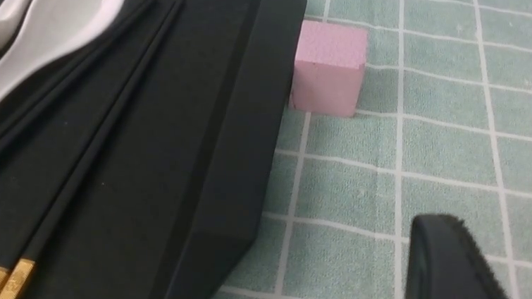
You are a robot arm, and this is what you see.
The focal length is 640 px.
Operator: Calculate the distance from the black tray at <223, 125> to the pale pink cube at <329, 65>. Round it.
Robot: My estimate is 7 centimeters.
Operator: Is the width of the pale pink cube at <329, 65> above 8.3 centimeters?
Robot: no
